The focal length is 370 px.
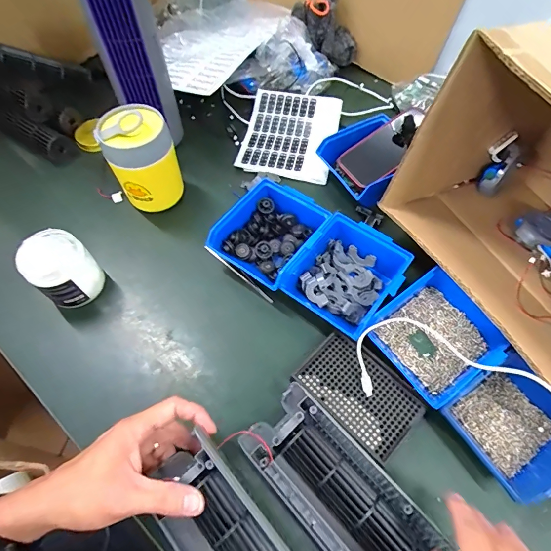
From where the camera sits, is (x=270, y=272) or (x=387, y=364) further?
(x=270, y=272)

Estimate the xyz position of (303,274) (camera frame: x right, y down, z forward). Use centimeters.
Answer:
(3.9, -0.2, 49.8)

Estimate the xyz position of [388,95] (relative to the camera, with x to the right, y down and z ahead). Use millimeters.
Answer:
(227, -361, 735)

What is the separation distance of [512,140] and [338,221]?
26.7 cm

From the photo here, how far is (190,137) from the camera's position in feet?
2.29

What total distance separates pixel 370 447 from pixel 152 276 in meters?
0.40

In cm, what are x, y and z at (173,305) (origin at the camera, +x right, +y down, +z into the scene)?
(-15.8, 4.6, 56.7)

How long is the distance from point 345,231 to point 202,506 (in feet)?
1.17

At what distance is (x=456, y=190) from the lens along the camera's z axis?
0.56 m

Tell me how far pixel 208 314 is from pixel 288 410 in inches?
7.50

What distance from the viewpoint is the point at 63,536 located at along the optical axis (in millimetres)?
420

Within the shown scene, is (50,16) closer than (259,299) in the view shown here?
No

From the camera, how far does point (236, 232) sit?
51.4cm

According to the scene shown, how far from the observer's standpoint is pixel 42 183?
0.63 meters

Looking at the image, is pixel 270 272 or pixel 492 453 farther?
pixel 270 272

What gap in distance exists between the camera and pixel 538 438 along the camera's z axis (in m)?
0.41

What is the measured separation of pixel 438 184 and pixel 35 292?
688 mm

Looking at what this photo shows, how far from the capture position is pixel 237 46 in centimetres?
67.3

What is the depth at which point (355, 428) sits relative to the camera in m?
0.41

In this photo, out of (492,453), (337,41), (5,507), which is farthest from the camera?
(337,41)

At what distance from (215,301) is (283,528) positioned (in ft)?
0.95

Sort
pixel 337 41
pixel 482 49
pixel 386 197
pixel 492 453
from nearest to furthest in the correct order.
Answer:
1. pixel 482 49
2. pixel 492 453
3. pixel 386 197
4. pixel 337 41

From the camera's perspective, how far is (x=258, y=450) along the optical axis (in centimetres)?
37.1
